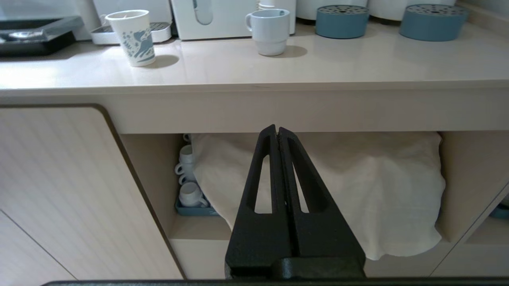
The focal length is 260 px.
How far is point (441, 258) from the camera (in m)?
0.782
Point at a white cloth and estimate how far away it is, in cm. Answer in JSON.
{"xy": [358, 183], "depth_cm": 70.5}
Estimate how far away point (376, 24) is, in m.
0.688
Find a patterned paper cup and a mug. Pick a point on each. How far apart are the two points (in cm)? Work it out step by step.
Patterned paper cup: pixel (133, 36), depth ≈ 47.9 cm
Mug: pixel (270, 31), depth ≈ 49.9 cm
Difference in the image plane ≈ 25.4 cm
Depth difference = 49.9 − 47.9 = 2.0 cm
Total distance = √(difference in the image plane² + depth difference²) = √(25.4² + 2.0²) = 25.5 cm
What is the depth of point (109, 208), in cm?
66.2
